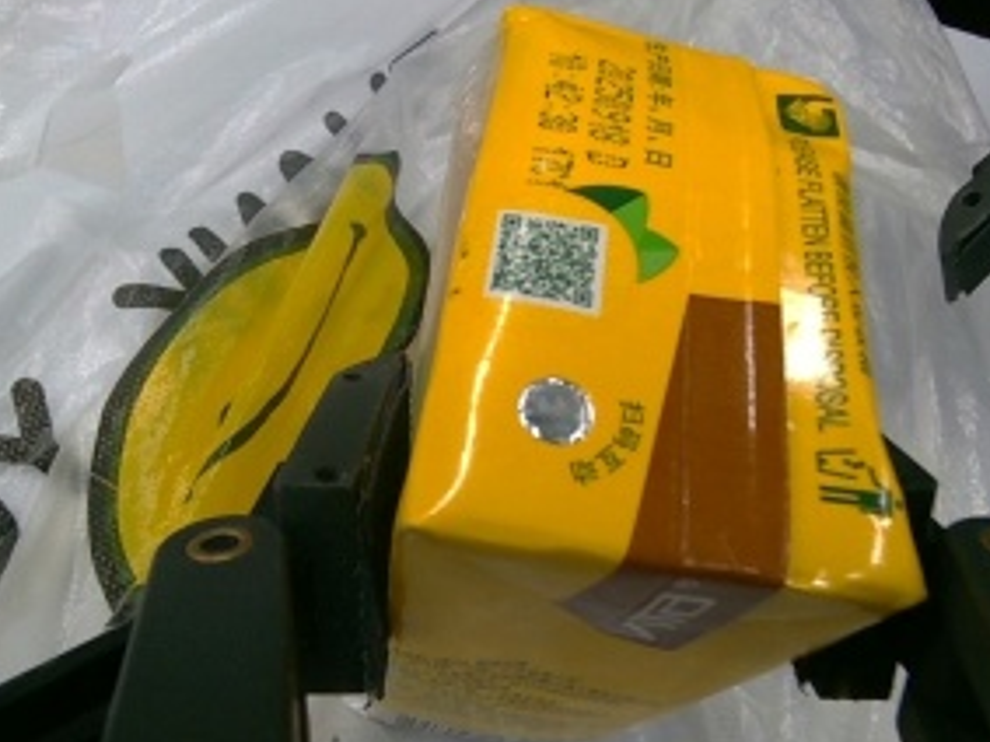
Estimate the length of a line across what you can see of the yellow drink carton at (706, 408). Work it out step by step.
Actual size ≈ 4.3 cm
Edge pixels: (432, 354), (882, 443)
Size in pixels = √((882 - 432)² + (443 - 354)²) = 459 px
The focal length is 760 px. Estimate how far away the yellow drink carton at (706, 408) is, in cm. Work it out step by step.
Depth = focal length × actual size / size in pixels = 760 × 4.3 / 459 = 7.1 cm
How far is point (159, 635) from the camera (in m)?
0.060
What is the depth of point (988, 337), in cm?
22.0
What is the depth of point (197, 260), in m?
0.184
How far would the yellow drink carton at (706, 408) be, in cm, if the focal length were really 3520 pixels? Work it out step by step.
Depth = focal length × actual size / size in pixels = 3520 × 4.3 / 459 = 33.0 cm
